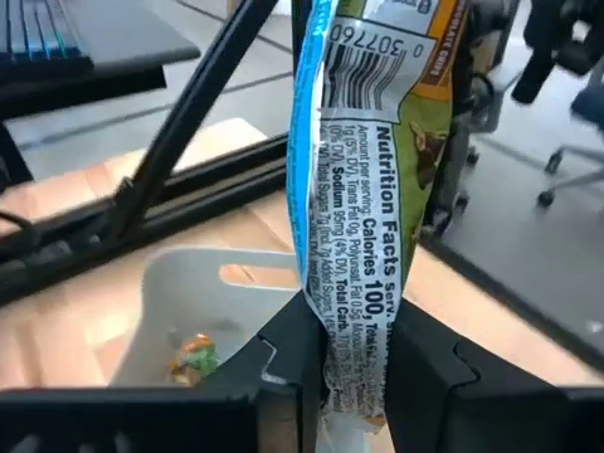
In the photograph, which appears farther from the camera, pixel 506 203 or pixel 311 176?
pixel 506 203

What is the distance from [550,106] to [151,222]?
2786 millimetres

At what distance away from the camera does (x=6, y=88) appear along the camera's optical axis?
0.51 meters

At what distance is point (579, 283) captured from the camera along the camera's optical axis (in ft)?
4.66

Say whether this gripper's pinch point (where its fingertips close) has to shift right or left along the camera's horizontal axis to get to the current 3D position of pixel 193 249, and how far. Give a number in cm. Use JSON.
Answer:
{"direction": "left", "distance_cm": 8.1}

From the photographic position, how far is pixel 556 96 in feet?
8.45

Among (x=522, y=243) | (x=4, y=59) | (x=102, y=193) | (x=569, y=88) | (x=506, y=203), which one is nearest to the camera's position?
(x=102, y=193)

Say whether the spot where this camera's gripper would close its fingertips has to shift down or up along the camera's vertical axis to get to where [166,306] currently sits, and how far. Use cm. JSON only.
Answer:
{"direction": "down", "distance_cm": 3.2}

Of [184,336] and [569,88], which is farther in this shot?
[569,88]

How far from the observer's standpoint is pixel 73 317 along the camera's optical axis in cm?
32.0

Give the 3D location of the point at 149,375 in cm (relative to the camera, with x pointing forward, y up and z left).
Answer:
(25.0, -9.1, 9.4)

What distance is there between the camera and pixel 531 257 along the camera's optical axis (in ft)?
4.99

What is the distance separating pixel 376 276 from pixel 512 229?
1.77 metres

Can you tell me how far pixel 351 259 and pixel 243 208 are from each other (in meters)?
0.35

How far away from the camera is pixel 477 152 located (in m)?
2.08

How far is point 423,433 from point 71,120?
2.64 metres

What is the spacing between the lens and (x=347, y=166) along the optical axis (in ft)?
0.28

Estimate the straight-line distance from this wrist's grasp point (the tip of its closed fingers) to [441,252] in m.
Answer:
0.28

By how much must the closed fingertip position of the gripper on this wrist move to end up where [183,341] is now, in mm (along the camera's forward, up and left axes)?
(169, -59, 93)

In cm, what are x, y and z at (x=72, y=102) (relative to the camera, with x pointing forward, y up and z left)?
(57.6, 17.4, 32.2)

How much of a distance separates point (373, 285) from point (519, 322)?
27.6 centimetres

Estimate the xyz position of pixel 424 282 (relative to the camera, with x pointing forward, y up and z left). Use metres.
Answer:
(0.339, -0.047, -0.103)

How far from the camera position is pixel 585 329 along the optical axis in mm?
1274

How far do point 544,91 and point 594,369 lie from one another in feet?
9.55

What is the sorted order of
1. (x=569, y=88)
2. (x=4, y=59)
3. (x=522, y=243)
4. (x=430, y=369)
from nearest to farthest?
(x=430, y=369) < (x=4, y=59) < (x=522, y=243) < (x=569, y=88)

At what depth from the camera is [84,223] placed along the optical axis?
378 millimetres

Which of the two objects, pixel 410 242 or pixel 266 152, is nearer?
pixel 410 242
